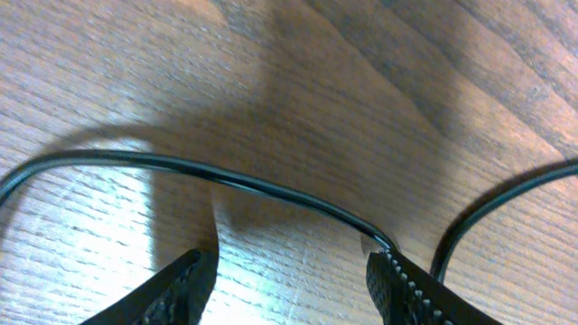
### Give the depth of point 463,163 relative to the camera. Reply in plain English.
The estimated depth of point 463,163 from the camera is 10.4 cm.

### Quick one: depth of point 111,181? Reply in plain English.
Point 111,181 is at a depth of 8.7 cm.

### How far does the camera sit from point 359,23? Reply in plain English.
Point 359,23 is at a depth of 8.8 cm.

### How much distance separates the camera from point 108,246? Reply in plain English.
Judging by eye, point 108,246 is 9.1 cm from the camera.

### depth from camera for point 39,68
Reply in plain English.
Looking through the camera, point 39,68 is about 7.8 cm away.

